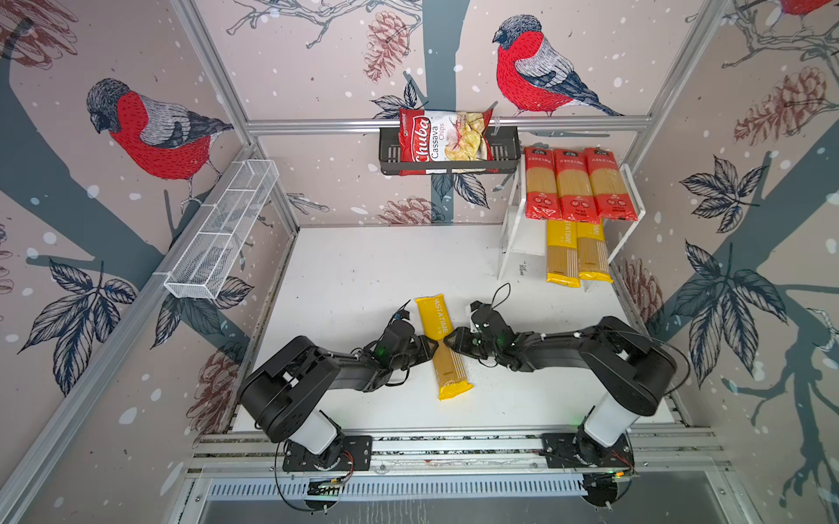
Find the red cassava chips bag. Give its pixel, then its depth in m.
(456, 136), 0.886 m
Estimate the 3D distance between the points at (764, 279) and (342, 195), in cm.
116.0
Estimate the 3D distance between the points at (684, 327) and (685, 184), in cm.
37.9
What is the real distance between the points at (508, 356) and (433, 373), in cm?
26.1
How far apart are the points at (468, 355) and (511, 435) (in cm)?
21.3
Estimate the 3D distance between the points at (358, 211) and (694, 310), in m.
1.082
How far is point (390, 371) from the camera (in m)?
0.707
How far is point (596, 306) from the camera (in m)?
1.014
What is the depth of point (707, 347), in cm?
77.9
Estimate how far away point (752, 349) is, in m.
0.668
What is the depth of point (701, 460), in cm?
73.4
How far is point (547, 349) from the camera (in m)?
0.598
